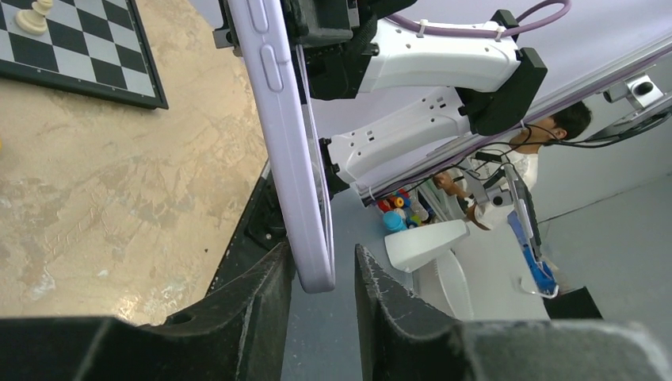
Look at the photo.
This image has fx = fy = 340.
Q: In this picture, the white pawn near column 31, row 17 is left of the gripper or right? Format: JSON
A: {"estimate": "left"}
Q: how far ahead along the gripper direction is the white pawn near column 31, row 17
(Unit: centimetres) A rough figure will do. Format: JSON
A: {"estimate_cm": 28}
